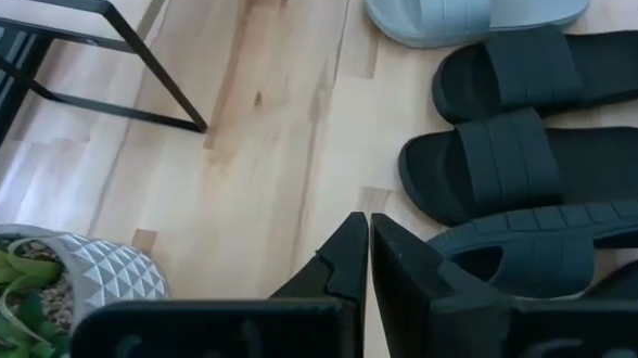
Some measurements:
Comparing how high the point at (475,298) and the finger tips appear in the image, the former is lower.
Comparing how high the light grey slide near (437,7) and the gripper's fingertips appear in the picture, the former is higher.
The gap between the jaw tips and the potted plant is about 24 cm.
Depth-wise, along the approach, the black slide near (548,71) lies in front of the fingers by 25 cm.
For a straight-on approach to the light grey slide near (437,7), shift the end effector 10 cm to the right and 9 cm up.
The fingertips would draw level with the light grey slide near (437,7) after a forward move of 32 cm.
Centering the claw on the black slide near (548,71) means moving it 19 cm to the right and 3 cm up.
